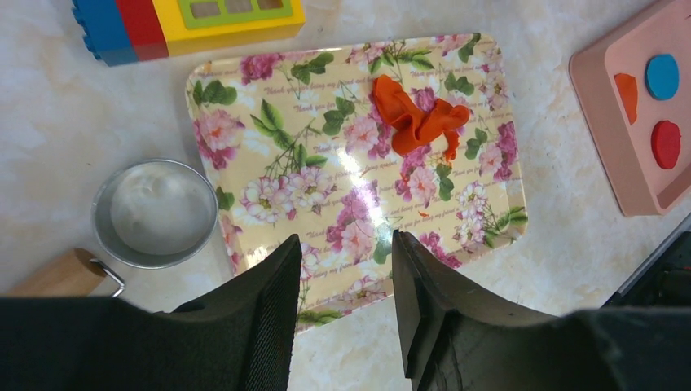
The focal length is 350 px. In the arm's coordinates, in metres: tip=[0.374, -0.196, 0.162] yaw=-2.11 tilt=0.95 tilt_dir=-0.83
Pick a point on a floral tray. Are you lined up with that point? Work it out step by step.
Floral tray: at (308, 174)
Where the gripper would land if lowered straight down: (282, 223)
Error right in the picture ≈ 0.020 m
Error up in the picture ≈ 0.040 m
Picture right, in the arm's axes = (cos(yaw), sin(yaw)) = (cos(-2.11), sin(-2.11)) = (-0.513, -0.858)
Picture up, in the arm's axes = (-sin(yaw), cos(yaw)) = (0.858, -0.513)
Move = error right × picture right + error up × picture up = 0.020 × (-0.513, -0.858) + 0.040 × (0.858, -0.513) = (0.024, -0.038) m
Target = tip + move = (0.374, -0.196) + (0.024, -0.038) = (0.398, -0.234) m
Length of the move = √(0.024² + (-0.038)²) = 0.045 m
Lined up (within 0.02 m)? 0.045 ≥ 0.02, so no
